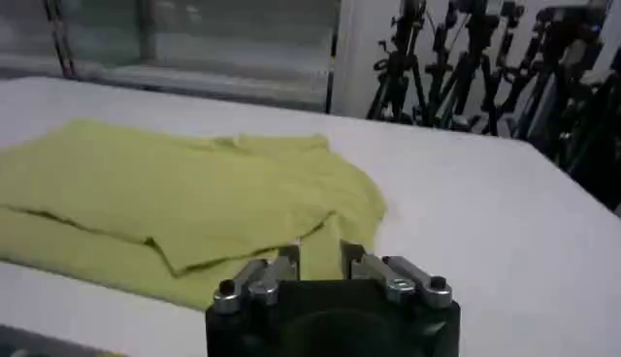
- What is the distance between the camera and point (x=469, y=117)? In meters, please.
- 1.339 m
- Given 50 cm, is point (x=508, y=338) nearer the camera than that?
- yes
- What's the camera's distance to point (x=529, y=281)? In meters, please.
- 0.297 m
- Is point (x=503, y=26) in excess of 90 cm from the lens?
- yes
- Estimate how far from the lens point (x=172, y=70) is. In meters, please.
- 1.323 m
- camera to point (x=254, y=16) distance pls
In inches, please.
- 55.5 in
